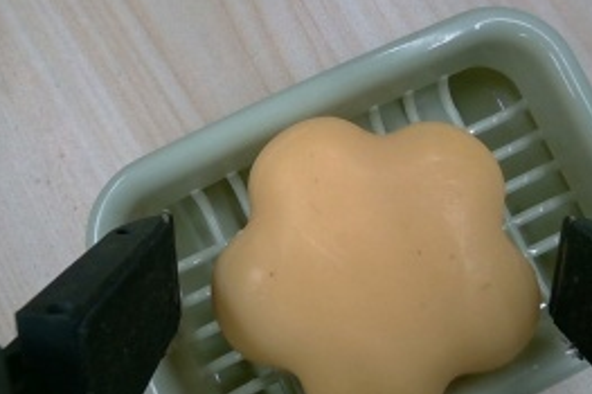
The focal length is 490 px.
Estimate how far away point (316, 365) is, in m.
0.087
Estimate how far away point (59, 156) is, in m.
0.144
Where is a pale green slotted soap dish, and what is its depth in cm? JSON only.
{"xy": [485, 73], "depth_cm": 12.6}
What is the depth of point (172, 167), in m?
0.110
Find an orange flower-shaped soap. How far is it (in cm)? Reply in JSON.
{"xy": [374, 293], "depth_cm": 8.6}
